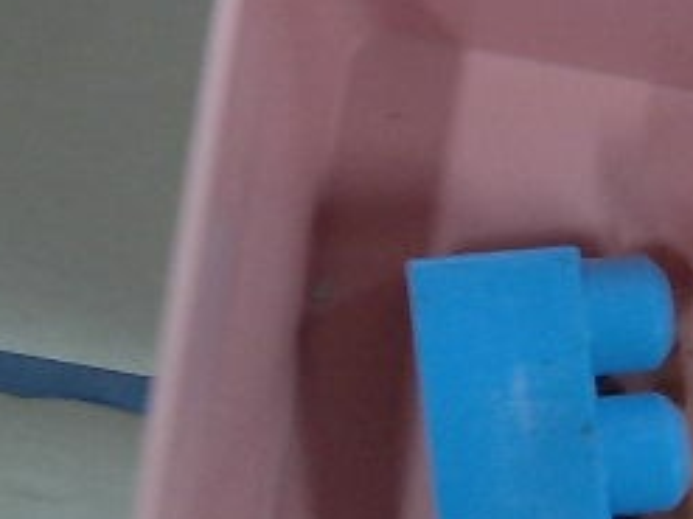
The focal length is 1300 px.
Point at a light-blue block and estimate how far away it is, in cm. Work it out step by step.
Location: (542, 458)
Endpoints: (433, 479), (690, 449)
Apparent span = sqrt((690 - 433)**2 + (479 - 449)**2) = 259 px
Physical span ~ 5.8 cm
Distance from the camera = focal length * physical span / apparent span = 1300 * 5.8 / 259 = 29.1 cm
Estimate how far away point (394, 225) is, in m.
0.318
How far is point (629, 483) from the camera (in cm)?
28.9
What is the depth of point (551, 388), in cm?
28.6
